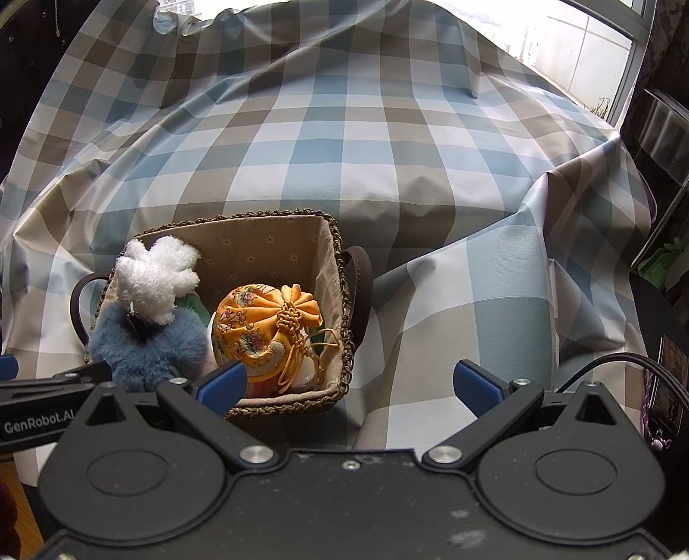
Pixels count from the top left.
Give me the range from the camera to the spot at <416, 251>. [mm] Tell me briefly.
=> 343 mm or so.
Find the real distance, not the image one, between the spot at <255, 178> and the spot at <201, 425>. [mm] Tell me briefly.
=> Somewhere around 324 mm.
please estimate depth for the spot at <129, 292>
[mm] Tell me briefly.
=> Roughly 206 mm.
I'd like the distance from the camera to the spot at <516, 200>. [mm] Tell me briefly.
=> About 336 mm.
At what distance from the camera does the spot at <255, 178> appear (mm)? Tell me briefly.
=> The depth is 341 mm.
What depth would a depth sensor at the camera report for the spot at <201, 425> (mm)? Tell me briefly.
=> Looks like 67 mm.
